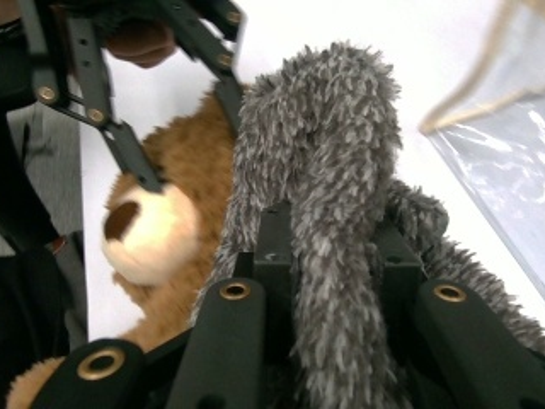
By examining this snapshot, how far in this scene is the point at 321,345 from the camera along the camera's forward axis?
6.5 centimetres

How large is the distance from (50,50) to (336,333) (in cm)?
18.3

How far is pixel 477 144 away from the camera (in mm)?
312

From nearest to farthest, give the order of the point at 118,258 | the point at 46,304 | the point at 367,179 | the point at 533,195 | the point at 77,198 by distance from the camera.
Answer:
the point at 367,179 → the point at 118,258 → the point at 533,195 → the point at 46,304 → the point at 77,198

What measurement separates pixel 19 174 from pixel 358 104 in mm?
509

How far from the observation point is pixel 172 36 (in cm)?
21.5

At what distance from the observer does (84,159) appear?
0.343 meters

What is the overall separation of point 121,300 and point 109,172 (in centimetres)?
12.2

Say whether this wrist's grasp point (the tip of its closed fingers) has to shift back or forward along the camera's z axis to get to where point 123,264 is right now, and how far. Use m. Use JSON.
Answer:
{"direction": "forward", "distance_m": 0.074}

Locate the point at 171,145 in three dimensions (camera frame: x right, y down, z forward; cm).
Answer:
(-5.6, -3.3, 20.6)

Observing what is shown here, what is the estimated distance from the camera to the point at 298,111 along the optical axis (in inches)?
3.81

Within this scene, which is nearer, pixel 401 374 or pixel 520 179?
pixel 401 374

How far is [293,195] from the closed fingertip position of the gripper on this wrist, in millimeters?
19

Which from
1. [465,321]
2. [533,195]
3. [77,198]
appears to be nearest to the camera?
[465,321]

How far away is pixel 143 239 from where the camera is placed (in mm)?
180

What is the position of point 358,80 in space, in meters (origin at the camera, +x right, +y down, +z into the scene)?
(0.021, -0.031, 0.091)

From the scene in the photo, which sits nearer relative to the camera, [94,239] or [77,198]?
[94,239]

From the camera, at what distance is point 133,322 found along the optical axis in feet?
0.846

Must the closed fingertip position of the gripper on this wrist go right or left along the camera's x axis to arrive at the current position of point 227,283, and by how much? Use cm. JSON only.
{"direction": "left", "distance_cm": 2.1}

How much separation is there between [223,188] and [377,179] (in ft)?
0.398

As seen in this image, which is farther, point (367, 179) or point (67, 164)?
point (67, 164)

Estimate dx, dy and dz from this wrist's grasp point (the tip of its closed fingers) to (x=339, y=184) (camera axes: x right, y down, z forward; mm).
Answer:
(3, -11, -30)

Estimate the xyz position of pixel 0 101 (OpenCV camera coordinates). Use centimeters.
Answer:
(-26.2, -9.9, 36.3)

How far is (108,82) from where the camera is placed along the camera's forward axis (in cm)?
18.5

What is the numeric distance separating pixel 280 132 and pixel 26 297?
36.4 cm

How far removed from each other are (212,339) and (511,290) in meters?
0.255

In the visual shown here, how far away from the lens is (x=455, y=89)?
0.351 metres
